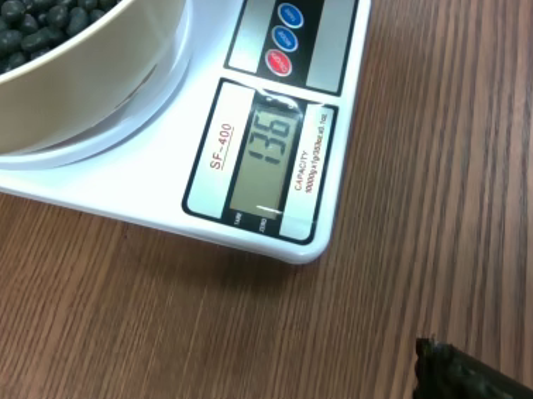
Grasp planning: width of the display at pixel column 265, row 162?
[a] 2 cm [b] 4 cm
a
